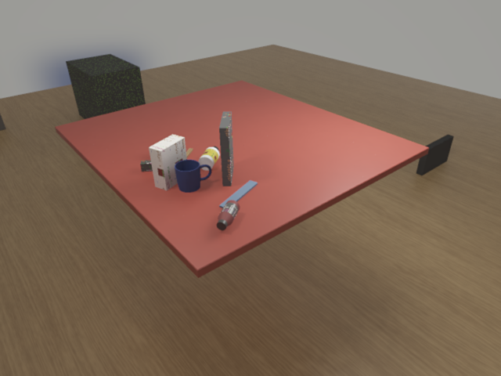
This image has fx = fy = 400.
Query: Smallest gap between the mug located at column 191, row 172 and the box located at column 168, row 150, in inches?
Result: 0.4 in
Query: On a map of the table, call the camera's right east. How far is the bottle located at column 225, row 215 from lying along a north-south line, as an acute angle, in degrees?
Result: 17 deg
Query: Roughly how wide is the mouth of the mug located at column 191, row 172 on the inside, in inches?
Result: 3.1 in
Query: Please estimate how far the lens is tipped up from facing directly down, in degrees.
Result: 58 deg
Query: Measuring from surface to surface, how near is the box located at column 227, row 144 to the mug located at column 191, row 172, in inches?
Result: 1.5 in
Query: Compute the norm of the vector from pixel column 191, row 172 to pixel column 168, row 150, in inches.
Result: 4.2 in
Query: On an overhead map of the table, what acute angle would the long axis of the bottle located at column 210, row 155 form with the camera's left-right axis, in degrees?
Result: 77 deg
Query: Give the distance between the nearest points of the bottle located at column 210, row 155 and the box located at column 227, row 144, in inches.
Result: 1.4 in
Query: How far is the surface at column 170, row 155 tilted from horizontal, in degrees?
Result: 90 deg
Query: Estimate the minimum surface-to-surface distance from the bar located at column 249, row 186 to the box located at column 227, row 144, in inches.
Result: 1.5 in
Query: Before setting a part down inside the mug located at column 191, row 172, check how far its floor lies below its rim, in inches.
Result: 3.3 in
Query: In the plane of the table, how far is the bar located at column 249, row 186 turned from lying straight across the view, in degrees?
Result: 58 deg
